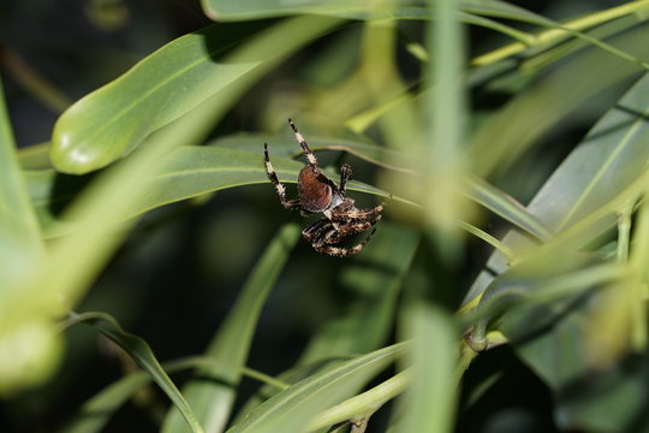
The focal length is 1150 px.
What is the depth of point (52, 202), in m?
0.226
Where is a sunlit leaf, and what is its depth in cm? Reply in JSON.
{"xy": [161, 93], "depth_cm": 20.9}
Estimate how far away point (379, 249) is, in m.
0.278
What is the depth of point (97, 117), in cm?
20.4
